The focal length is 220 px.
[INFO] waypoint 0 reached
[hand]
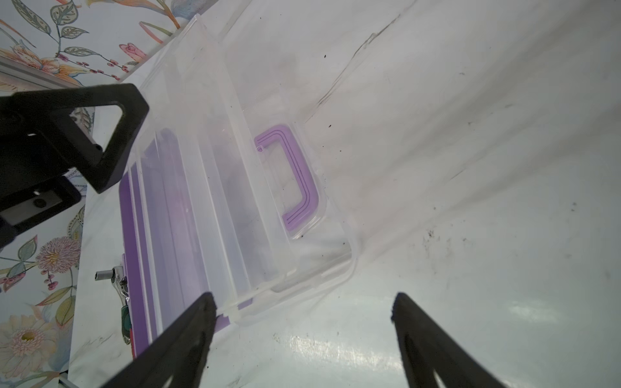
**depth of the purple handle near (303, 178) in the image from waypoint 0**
It's 26.9 cm away.

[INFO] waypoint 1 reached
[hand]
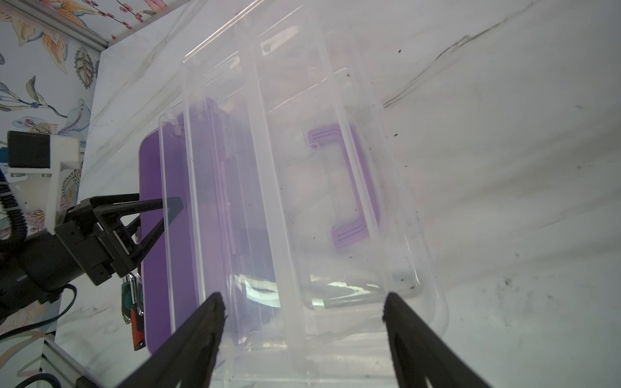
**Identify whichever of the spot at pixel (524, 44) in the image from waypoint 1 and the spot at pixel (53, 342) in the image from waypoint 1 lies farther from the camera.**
the spot at pixel (53, 342) in the image from waypoint 1

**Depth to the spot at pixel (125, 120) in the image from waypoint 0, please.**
The depth is 12.7 cm.

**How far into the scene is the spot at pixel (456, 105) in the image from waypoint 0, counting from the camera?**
That's 19.9 cm.

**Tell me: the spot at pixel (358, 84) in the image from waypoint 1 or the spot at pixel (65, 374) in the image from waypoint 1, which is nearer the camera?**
The closer one is the spot at pixel (358, 84) in the image from waypoint 1.

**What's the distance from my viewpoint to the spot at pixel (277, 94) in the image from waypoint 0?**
Looks like 30.8 cm.

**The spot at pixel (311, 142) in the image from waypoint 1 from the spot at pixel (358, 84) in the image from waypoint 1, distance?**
Somewhere around 8.2 cm.

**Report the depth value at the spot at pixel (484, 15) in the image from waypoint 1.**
It's roughly 20.5 cm from the lens.

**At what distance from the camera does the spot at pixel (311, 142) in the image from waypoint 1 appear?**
Approximately 26.6 cm.

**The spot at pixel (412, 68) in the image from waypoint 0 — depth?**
About 22.1 cm.

